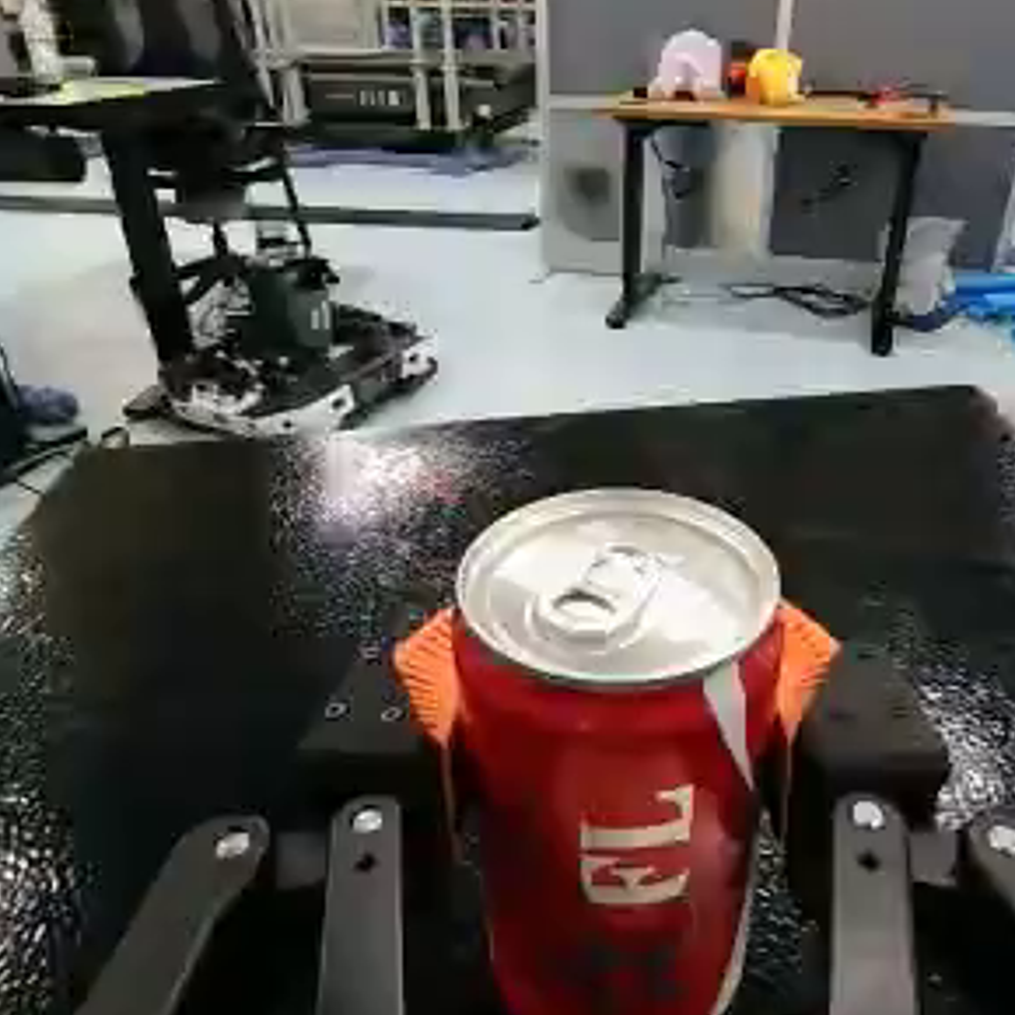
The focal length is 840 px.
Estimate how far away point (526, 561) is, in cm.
14.8
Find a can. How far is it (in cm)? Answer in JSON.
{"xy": [614, 607], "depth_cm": 13.7}
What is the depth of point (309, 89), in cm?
531.9
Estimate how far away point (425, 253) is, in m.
3.639
